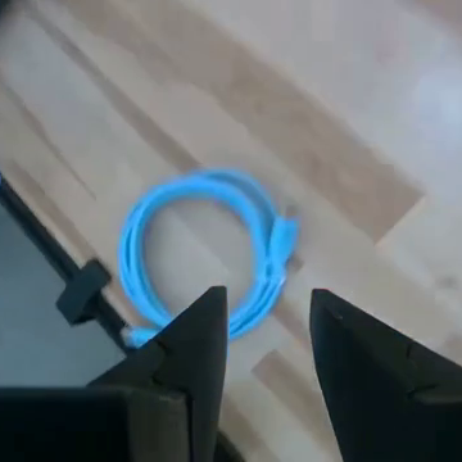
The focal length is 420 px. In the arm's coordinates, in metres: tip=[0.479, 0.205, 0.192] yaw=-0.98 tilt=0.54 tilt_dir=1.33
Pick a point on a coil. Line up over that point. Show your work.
Coil: at (202, 262)
Where the gripper would land: (350, 268)
Error right in the image ≈ -0.113 m
Error up in the image ≈ 0.001 m
Image right, in the arm's axes = (cos(yaw), sin(yaw)) = (cos(-0.98), sin(-0.98)) = (0.557, -0.830)
Image up, in the arm's axes = (-sin(yaw), cos(yaw)) = (0.830, 0.557)
Move = error right · image right + error up · image up = -0.113 · (0.557, -0.830) + 0.001 · (0.830, 0.557) = (-0.062, 0.094) m
New position = tip + move = (0.479, 0.205) + (-0.062, 0.094) = (0.417, 0.299) m
Distance to move = √((-0.062)² + 0.094²) = 0.113 m
Lined up before moving (within 0.02 m)? 0.113 ≥ 0.02, so no
